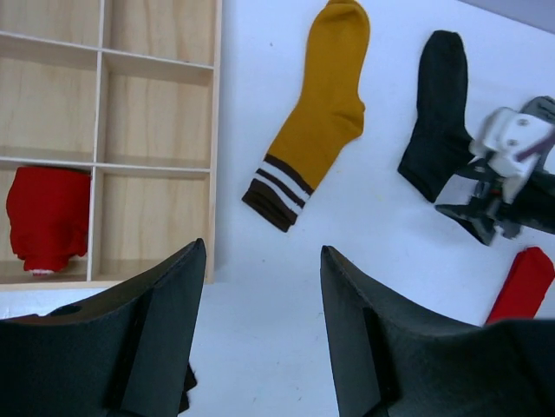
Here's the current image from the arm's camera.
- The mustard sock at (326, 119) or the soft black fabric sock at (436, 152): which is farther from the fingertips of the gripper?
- The soft black fabric sock.
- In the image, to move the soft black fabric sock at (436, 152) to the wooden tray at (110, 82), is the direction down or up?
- Up.
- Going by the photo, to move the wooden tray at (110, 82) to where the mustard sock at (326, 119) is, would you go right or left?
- Right.
